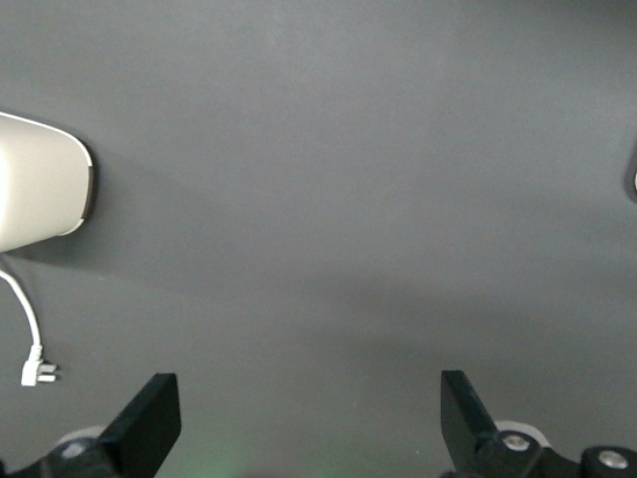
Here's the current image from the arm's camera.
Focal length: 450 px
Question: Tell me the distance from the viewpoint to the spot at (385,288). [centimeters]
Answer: Relative to the camera, the spot at (385,288) sits at a depth of 60.0 centimeters.

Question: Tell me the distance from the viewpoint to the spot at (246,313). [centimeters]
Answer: Relative to the camera, the spot at (246,313) sits at a depth of 62.1 centimeters.

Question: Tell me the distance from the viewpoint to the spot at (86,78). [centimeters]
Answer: Relative to the camera, the spot at (86,78) sits at a depth of 56.8 centimeters.

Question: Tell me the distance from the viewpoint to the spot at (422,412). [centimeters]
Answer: Relative to the camera, the spot at (422,412) sits at a depth of 63.5 centimeters.

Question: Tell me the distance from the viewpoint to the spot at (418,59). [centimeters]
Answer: Relative to the camera, the spot at (418,59) sits at a depth of 53.5 centimeters.

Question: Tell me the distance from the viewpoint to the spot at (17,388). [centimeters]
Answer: Relative to the camera, the spot at (17,388) sits at a depth of 66.9 centimeters.

